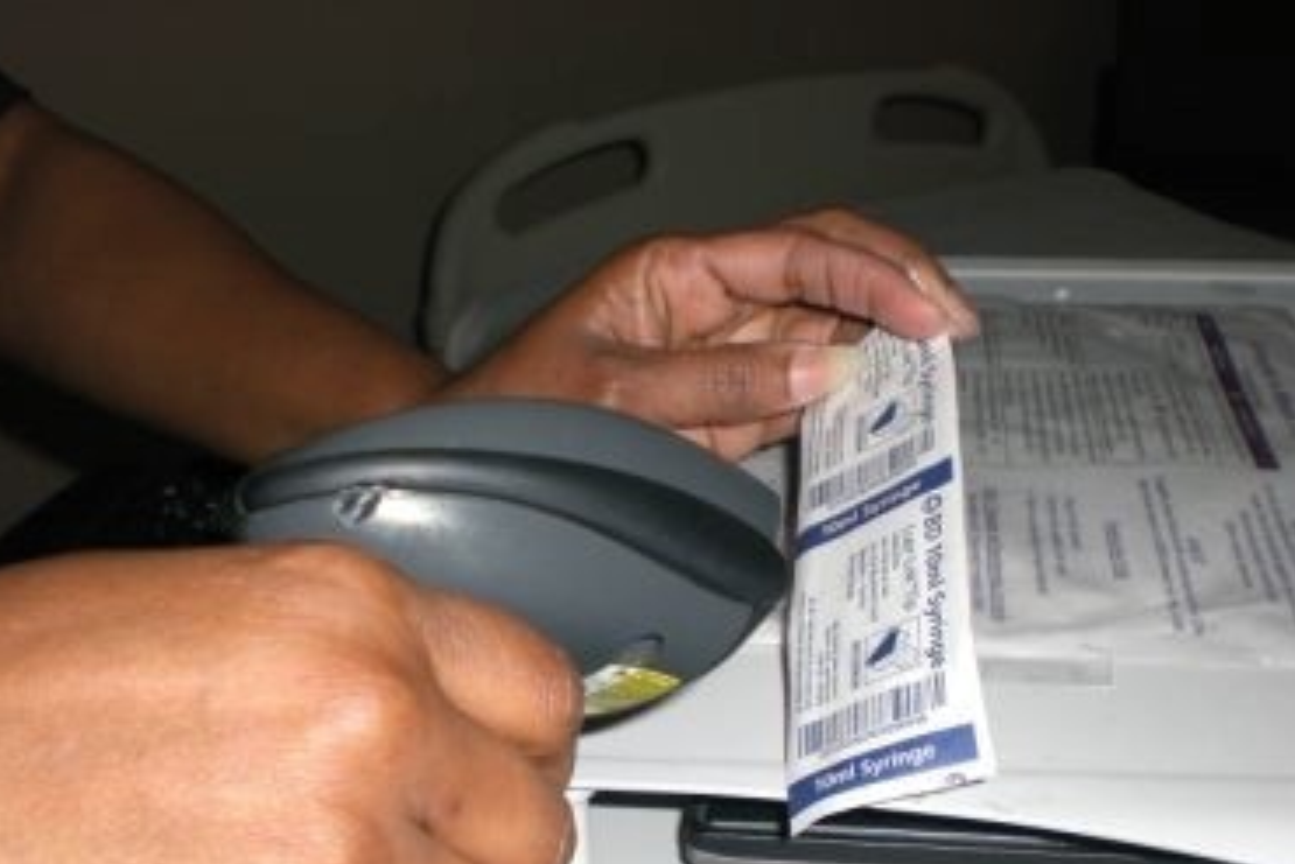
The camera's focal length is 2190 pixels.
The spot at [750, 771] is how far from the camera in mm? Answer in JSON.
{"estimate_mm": 516}
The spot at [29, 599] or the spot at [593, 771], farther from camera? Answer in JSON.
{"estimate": "spot at [593, 771]"}
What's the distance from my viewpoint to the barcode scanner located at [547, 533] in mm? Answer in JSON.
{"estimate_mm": 488}
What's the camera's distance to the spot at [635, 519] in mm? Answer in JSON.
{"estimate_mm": 497}
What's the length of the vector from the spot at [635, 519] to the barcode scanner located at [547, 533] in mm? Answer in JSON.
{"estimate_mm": 21}
